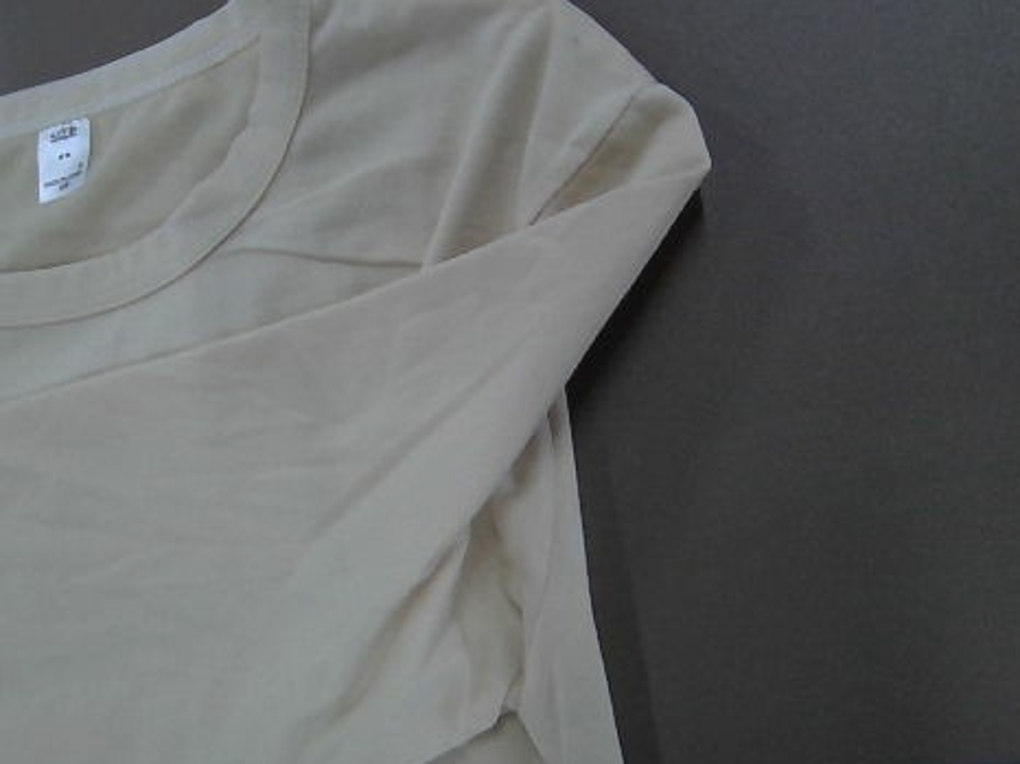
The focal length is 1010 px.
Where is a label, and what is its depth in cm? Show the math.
Pixel: (64, 145)
Edges: (63, 123), (63, 195)
Size in pixels = 195 − 123 = 72 px
Physical size ≈ 2.4 cm
Depth = focal length × physical size ÷ size in pixels = 1010 × 2.4 ÷ 72 = 33.7 cm
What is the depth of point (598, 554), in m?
0.28
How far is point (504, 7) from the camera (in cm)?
28.5
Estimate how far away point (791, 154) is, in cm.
26.6
